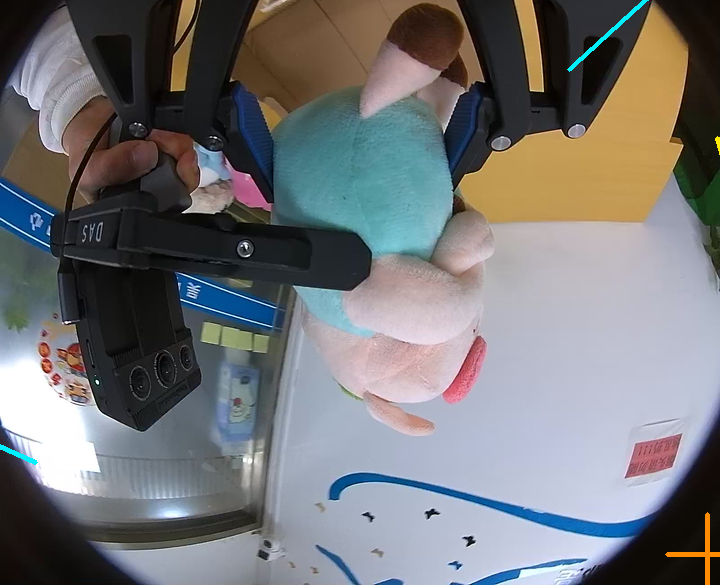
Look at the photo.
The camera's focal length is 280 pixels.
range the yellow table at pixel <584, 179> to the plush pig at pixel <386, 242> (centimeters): 73.5
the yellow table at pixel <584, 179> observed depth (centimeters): 50.0
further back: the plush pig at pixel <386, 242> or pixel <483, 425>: pixel <483, 425>
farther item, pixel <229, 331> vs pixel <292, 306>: pixel <292, 306>
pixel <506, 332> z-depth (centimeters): 69.6
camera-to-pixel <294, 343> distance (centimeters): 109.6
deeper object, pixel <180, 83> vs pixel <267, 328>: pixel <267, 328>
